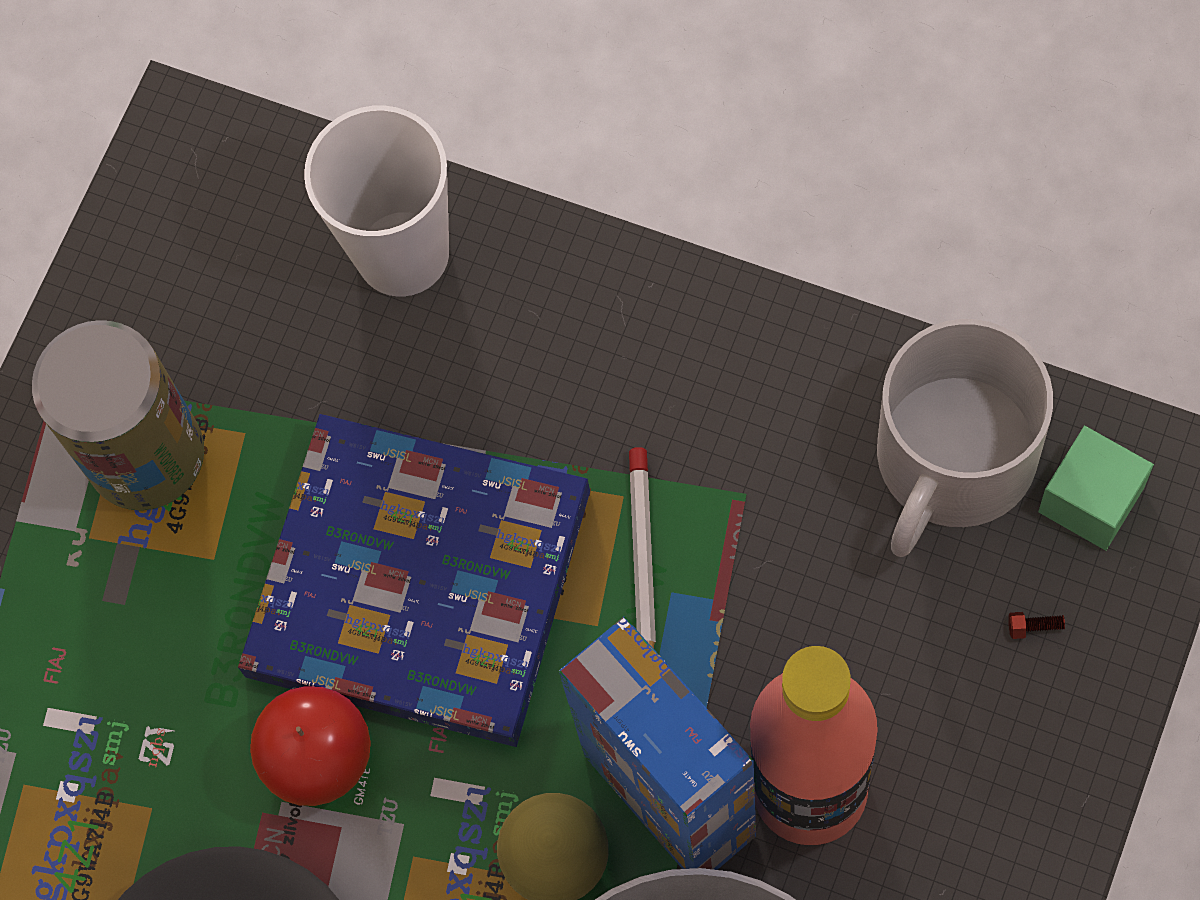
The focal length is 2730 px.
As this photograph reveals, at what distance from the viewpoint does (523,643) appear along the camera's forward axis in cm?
142.9

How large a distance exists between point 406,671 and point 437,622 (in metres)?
0.031

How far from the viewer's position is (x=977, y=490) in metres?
1.402

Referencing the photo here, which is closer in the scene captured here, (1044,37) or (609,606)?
(609,606)

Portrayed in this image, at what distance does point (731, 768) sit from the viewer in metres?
1.241

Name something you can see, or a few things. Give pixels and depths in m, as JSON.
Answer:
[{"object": "box", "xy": [661, 749], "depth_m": 1.245}, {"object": "bolt", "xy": [1032, 624], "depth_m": 1.431}]

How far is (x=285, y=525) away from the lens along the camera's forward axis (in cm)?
145.8

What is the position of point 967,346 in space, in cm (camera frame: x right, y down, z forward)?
(19.3, -5.4, 143.8)

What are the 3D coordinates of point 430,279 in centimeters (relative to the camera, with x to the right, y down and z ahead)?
(-9.4, -9.4, 151.4)

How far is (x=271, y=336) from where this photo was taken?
59.88 inches

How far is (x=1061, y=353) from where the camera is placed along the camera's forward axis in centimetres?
244.8

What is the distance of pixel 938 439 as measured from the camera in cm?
147.3

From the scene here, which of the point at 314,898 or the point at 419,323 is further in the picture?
the point at 419,323

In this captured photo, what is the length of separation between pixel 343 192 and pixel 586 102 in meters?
1.095

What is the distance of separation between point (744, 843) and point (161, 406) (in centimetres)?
37.3

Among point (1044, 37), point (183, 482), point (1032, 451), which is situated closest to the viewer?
point (1032, 451)

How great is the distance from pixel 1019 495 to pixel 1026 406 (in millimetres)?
49

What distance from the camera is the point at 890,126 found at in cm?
253.0
